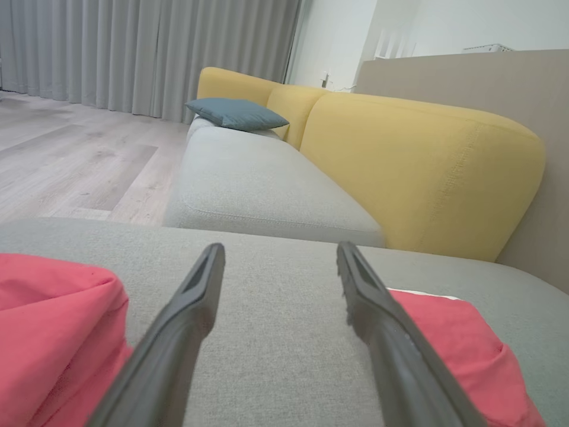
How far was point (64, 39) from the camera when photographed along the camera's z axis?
2898mm

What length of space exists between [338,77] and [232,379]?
7.121 ft

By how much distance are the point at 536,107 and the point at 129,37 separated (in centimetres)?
356.1

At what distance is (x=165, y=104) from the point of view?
131.91 inches

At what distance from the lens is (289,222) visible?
0.683m

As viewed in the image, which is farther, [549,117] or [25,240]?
[549,117]

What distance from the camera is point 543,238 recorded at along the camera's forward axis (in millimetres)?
736

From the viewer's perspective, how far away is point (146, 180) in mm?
1570

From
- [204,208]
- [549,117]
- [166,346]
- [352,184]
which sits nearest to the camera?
[166,346]

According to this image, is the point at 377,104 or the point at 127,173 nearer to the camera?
the point at 377,104

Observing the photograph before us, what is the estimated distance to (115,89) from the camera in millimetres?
3168

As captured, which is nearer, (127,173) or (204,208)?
(204,208)

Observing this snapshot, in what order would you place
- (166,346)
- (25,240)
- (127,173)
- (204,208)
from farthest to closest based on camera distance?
(127,173) → (204,208) → (25,240) → (166,346)

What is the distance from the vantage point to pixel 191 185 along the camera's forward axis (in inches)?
28.05

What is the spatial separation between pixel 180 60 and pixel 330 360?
3680mm

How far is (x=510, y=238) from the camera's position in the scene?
2.647 ft

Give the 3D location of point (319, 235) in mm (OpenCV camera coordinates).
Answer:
(85, 54, 703)

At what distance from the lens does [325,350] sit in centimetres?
27.8

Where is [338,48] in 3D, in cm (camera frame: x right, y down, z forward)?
(38.7, -119.0, 212.5)

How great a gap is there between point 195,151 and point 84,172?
851mm

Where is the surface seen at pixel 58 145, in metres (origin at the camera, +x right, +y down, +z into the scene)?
(-1.414, -0.431, 1.766)

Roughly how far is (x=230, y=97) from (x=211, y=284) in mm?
2851

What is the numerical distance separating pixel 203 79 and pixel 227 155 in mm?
2032
